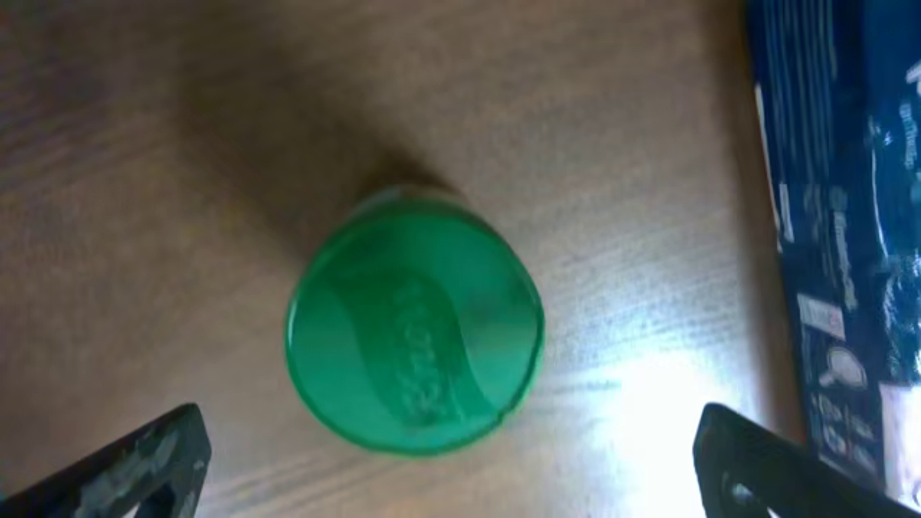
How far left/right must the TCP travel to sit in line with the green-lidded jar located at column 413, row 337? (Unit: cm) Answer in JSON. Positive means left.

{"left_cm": 1.0}

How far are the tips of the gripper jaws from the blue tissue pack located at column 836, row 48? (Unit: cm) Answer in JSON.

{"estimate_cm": 17.0}

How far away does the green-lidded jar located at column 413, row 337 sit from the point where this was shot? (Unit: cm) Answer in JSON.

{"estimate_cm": 11.4}

